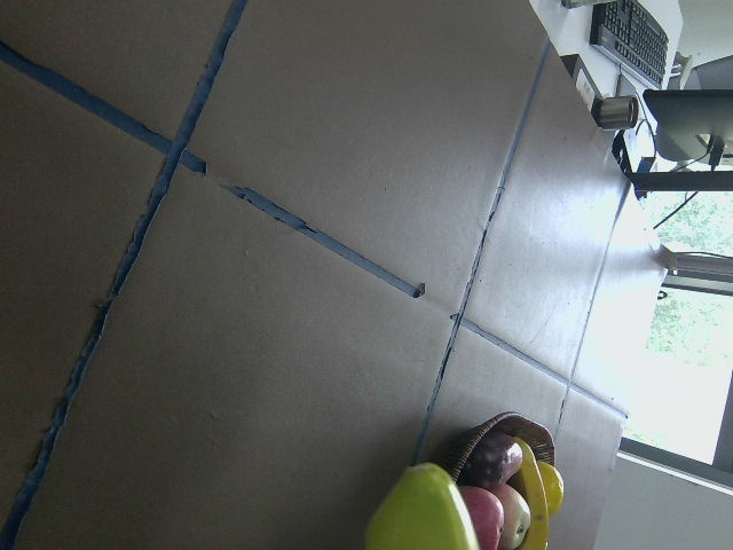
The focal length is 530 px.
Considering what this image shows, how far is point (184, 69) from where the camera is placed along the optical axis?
0.353 meters

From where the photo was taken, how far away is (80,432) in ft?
1.098

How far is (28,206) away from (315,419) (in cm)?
29.0

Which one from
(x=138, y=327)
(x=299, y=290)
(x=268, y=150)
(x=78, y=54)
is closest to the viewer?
(x=78, y=54)

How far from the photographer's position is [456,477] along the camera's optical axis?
0.597m

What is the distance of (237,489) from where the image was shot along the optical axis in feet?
1.414

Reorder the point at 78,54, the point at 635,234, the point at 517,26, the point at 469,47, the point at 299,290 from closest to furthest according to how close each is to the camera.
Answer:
the point at 78,54 → the point at 299,290 → the point at 469,47 → the point at 517,26 → the point at 635,234

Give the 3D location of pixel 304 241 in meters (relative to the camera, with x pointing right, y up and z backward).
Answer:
(-0.053, 0.031, -0.448)

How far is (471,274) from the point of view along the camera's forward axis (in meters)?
0.646

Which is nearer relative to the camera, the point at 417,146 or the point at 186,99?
the point at 186,99

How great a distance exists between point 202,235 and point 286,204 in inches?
3.09

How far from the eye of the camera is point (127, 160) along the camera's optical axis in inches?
13.14

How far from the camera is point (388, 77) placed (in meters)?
0.495

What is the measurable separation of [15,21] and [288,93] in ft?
0.603

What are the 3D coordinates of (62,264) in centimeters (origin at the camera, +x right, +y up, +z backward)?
(-18.0, 0.8, -31.4)

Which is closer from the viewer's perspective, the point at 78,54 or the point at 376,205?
the point at 78,54

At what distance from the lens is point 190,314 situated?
380mm

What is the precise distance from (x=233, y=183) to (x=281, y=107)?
74 millimetres

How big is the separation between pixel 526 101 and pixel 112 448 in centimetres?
60.7

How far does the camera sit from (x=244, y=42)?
0.382 meters

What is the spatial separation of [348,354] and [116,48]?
12.28 inches

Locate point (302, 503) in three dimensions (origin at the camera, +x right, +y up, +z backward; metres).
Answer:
(-0.059, -0.207, -0.488)

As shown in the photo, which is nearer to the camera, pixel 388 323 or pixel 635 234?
pixel 388 323
